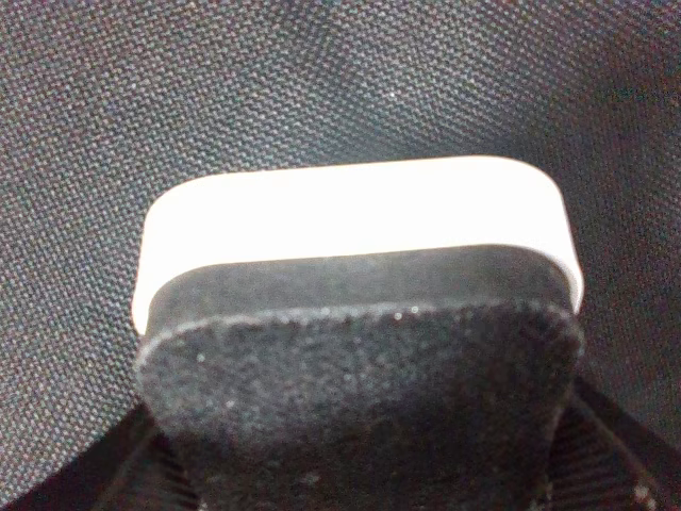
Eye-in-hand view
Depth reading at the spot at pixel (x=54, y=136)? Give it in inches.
5.6
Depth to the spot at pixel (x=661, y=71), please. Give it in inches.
6.2
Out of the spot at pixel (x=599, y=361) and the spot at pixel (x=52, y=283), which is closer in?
spot at pixel (x=52, y=283)
